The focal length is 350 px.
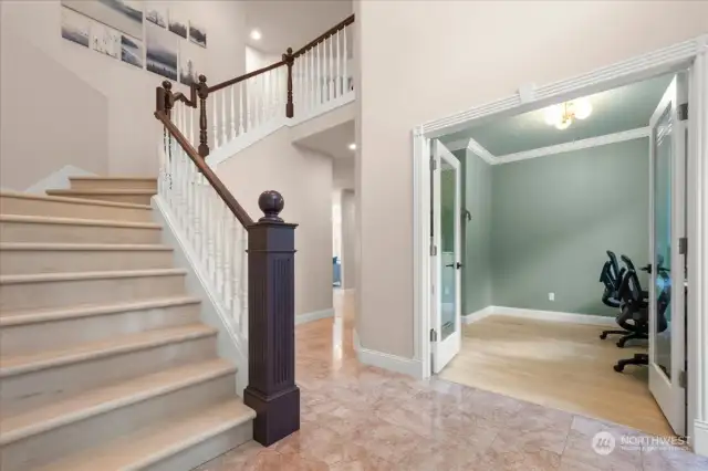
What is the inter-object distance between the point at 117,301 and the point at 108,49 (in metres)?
3.45

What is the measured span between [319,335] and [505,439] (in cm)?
260

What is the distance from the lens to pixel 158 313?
6.95 feet

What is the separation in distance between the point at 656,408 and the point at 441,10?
3.14 meters

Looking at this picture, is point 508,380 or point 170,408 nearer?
point 170,408

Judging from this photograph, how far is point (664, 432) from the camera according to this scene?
195 cm

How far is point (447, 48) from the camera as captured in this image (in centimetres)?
265

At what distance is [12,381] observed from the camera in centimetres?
145

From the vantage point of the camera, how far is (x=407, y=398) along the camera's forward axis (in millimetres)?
2404

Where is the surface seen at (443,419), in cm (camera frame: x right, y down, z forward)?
(54, 111, 211)

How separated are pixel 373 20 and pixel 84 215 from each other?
113 inches

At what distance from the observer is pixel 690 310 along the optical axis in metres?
1.77

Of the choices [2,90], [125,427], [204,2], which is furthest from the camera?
[204,2]

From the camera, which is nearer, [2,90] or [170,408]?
[170,408]

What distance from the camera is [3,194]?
2.33 m

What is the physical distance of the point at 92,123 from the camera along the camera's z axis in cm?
387

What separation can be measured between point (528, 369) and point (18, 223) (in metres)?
3.80

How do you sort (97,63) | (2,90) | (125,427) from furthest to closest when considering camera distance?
(97,63) > (2,90) > (125,427)

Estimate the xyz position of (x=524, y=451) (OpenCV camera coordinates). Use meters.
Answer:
(0.87, 1.10, 1.78)

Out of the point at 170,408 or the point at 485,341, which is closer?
the point at 170,408

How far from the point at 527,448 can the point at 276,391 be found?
1335 millimetres

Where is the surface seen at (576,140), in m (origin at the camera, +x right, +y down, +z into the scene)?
(3.18, -1.35, 5.00)

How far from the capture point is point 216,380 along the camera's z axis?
6.37 feet
